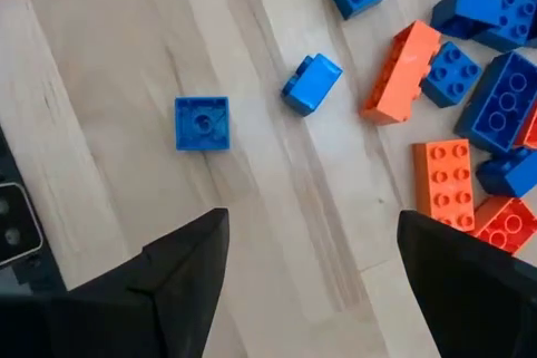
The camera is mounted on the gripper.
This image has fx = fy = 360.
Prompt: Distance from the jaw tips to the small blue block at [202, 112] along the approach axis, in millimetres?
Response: around 121 millimetres

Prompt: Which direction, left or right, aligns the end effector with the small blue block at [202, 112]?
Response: left

